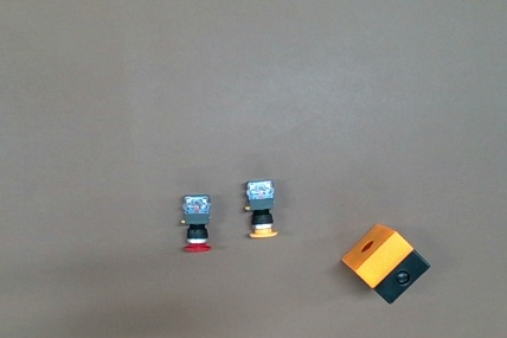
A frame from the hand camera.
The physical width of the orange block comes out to 2.7 inches.
